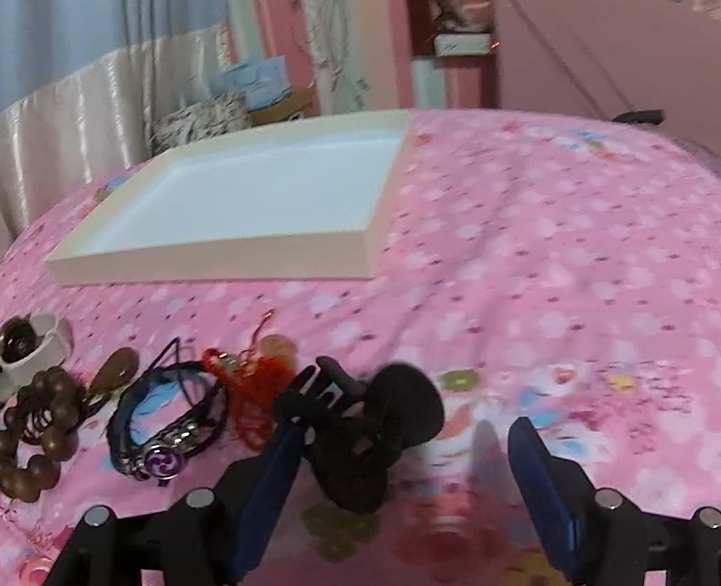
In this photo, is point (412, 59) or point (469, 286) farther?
point (412, 59)

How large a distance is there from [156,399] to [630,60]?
1.163 meters

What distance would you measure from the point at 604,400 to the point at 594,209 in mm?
160

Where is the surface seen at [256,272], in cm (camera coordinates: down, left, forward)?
(-1.3, 6.4, 22.9)

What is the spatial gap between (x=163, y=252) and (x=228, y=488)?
20.5cm

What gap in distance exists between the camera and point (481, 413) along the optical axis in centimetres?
13.8

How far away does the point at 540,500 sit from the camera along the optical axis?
0.072 metres

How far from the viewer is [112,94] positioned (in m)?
0.567

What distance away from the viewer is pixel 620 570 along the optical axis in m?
0.041

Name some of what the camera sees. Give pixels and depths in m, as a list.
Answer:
- pink headboard (682, 70): 0.636 m
- purple charm (164, 462): 0.137 m
- black fuzzy hair clip (384, 418): 0.106 m
- red knot charm (241, 393): 0.154 m

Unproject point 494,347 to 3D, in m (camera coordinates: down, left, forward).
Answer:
(0.024, -0.059, 0.161)

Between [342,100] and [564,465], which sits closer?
[564,465]

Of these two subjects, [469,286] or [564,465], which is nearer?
[564,465]

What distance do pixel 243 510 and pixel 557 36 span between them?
1.075m

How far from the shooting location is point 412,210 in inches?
10.46

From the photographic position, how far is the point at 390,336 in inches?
7.03

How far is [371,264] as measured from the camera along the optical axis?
20.9 cm

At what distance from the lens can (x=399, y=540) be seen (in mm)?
105
